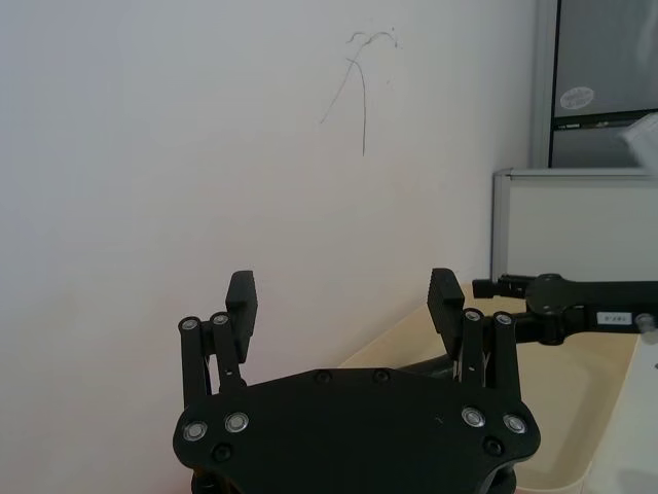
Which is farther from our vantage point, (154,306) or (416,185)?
(416,185)

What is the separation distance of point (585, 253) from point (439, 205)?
12.84 inches

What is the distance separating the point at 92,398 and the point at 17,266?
109 mm

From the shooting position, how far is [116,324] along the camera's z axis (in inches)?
11.82

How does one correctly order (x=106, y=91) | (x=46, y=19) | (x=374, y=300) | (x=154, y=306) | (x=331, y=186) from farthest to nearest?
(x=374, y=300)
(x=331, y=186)
(x=154, y=306)
(x=106, y=91)
(x=46, y=19)

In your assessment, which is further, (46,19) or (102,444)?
(102,444)

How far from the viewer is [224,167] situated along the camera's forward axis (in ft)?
1.18

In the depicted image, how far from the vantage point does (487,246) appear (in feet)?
2.84

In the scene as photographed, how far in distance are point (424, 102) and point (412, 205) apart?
0.15 m

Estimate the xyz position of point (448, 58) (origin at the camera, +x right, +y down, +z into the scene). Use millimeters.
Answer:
(189, -295, 627)

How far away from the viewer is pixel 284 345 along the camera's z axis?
0.45 meters

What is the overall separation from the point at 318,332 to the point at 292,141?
230mm

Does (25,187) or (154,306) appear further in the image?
(154,306)

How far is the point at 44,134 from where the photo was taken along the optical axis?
0.25m

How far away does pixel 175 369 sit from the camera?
0.34 meters

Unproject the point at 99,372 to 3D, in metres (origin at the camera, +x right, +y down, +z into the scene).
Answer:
(-0.167, 0.090, 0.293)

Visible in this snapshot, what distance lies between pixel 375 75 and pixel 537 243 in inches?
20.52

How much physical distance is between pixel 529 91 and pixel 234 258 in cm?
83.6

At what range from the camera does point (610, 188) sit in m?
0.71

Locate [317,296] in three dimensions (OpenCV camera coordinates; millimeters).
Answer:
(-12, 59, 490)

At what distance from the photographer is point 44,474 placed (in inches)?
10.68

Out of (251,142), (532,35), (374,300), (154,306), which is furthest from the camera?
(532,35)

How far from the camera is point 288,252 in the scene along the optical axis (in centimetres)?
44.3
